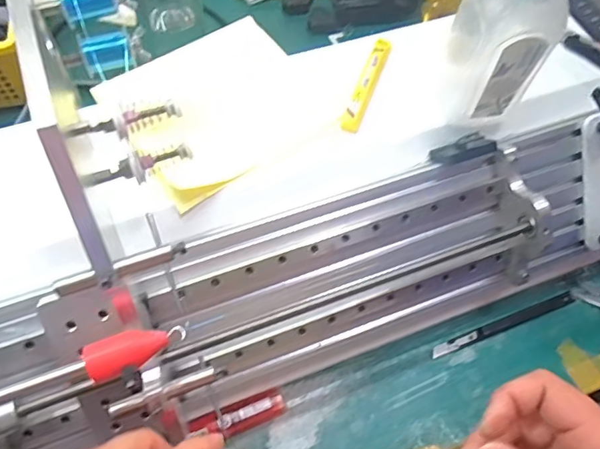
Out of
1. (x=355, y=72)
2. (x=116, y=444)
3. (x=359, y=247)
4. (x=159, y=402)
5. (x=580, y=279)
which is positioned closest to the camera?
(x=116, y=444)

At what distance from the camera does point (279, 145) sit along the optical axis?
1.307 ft

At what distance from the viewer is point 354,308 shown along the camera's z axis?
0.395 metres

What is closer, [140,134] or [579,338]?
[140,134]

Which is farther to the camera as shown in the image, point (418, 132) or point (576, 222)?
point (576, 222)

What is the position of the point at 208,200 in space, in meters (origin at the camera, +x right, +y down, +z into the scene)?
(-0.067, -0.018, 0.376)

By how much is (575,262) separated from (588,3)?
23.6 centimetres

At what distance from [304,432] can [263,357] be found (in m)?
0.082

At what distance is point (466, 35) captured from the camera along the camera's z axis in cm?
38.1

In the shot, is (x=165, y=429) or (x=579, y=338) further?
(x=579, y=338)

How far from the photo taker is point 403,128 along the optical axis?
16.13 inches

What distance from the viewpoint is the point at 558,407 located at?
268 mm

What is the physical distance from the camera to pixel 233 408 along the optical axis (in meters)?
0.412

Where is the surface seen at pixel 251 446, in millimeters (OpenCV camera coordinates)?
(-39, 177, 404)

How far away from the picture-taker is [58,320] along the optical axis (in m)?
0.320

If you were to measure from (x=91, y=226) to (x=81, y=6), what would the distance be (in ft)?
0.462

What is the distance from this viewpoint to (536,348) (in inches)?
17.91

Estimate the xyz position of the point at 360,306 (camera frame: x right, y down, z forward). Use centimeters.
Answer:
(4.7, 6.4, 39.5)

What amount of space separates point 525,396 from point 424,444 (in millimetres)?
163

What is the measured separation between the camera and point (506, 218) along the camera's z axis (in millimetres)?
415

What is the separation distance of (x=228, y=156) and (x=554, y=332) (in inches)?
12.91

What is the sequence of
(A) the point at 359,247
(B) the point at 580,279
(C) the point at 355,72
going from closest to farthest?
(A) the point at 359,247 → (C) the point at 355,72 → (B) the point at 580,279

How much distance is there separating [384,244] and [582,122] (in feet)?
0.644
